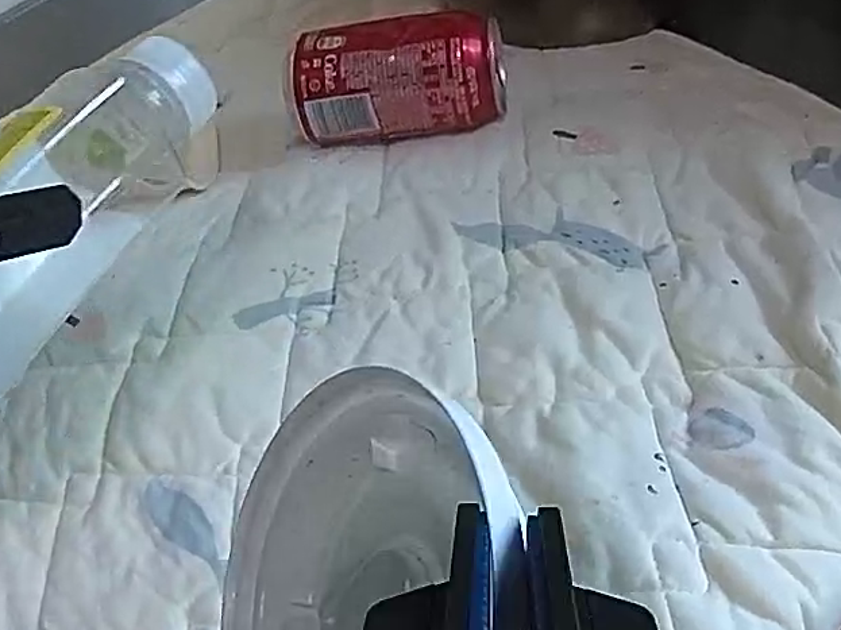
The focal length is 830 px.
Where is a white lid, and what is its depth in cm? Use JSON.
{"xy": [164, 60], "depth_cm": 24.6}
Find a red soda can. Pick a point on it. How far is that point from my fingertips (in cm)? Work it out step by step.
Where the fingertips would meet: pixel (501, 552), depth ≈ 12.9 cm
Red soda can: pixel (389, 77), depth ≈ 41.2 cm
Forward = object depth - fingertip depth = 41.2 - 12.9 = 28.3 cm
Right of the fingertips ≈ -5.5 cm
Down from the fingertips ≈ -16.2 cm
Straight-line distance = √(forward² + right² + down²) = √(28.3² + (-5.5)² + (-16.2)²) = 33.1 cm
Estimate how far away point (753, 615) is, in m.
0.230
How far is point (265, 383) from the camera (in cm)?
32.6
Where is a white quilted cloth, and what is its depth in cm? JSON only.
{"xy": [802, 394], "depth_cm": 28.1}
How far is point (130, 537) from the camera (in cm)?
27.9
